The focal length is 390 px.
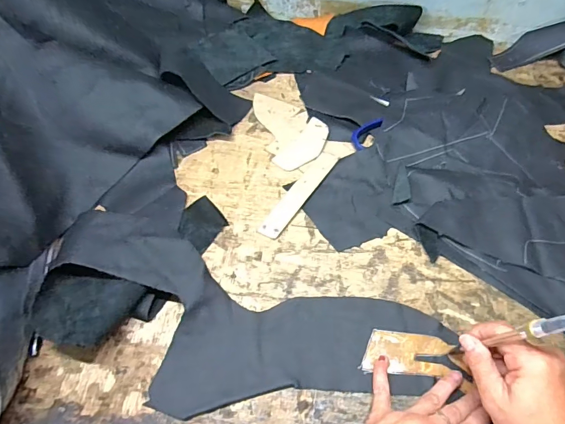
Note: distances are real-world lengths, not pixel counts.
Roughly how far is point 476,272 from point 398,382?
147 mm

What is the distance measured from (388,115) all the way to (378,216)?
149mm

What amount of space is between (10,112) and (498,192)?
542 millimetres

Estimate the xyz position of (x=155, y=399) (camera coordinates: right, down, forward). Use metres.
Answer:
(-0.110, 0.167, 0.359)

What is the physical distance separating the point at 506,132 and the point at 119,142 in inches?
18.66

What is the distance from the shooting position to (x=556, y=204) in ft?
1.37

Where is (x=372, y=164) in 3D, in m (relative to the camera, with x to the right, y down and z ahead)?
(0.112, -0.058, 0.469)

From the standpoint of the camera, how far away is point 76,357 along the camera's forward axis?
1.263ft

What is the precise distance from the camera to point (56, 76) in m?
0.48

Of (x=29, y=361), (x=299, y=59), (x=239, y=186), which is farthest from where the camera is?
(x=299, y=59)

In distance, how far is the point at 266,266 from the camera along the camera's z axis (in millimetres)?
419

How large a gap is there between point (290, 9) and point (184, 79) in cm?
25.3

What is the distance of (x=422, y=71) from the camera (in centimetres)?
53.9

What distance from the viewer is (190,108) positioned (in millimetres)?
501

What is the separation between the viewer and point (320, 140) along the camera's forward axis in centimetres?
49.5

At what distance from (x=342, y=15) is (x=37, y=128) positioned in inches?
17.29

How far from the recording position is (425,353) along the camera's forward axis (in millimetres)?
357

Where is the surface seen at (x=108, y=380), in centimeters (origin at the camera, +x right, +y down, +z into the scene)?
(-15.4, 15.3, 37.3)

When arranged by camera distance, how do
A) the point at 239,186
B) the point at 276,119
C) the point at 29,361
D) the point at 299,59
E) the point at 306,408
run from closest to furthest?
the point at 306,408 < the point at 29,361 < the point at 239,186 < the point at 276,119 < the point at 299,59

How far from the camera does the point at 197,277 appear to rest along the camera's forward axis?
0.40 m

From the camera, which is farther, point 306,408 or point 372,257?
point 372,257

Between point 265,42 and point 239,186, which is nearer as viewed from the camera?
point 239,186

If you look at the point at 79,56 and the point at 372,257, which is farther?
the point at 79,56
